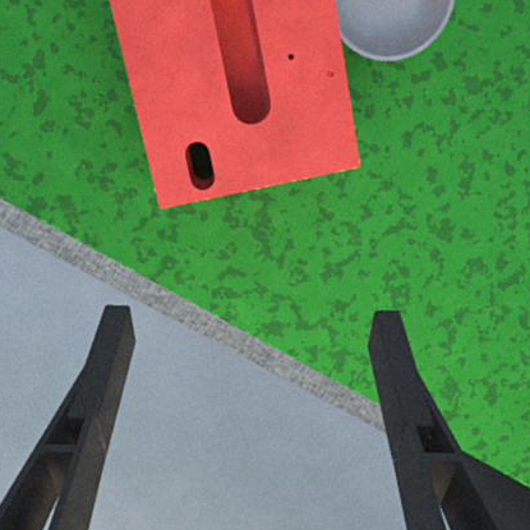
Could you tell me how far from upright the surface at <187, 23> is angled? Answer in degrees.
90°
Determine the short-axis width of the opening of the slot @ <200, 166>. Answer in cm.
1.6 cm
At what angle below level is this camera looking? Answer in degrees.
74°
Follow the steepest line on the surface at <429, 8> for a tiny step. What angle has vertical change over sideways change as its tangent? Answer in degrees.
48°
